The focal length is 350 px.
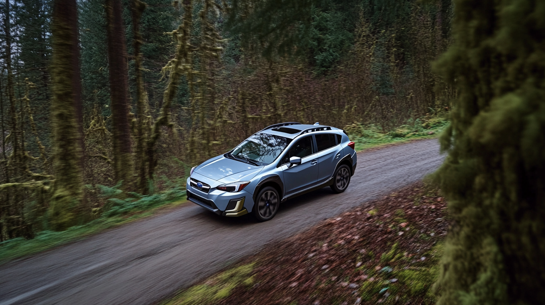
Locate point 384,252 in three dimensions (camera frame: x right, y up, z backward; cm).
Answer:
(160, -144, -502)

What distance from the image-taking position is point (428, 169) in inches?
441

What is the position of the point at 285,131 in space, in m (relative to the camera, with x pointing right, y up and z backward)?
(0.33, 0.54, -9.06)

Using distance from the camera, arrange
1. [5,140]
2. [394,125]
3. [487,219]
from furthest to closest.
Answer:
[394,125] > [5,140] > [487,219]

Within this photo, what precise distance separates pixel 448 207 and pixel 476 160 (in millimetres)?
485

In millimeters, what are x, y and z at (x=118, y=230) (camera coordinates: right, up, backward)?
(-3368, -1719, -7712)

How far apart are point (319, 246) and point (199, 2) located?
10.5 meters

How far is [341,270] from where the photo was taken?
491 cm

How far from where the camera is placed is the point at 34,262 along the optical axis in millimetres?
6284

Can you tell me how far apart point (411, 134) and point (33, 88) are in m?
17.6

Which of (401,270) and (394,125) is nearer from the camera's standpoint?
(401,270)

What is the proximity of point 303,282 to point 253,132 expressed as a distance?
11.6 meters

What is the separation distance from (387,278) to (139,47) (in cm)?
1252

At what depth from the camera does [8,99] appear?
12996 millimetres

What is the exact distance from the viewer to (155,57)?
23.5 m

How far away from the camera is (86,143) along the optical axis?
16563mm

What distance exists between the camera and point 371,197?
8706mm

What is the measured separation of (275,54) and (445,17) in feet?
69.6

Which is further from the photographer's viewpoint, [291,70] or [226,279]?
[291,70]

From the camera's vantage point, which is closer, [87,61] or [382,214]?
[382,214]

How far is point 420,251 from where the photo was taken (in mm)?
4739

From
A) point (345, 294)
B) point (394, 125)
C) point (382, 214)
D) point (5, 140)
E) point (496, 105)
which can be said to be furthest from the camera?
point (394, 125)

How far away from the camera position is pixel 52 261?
6293 mm
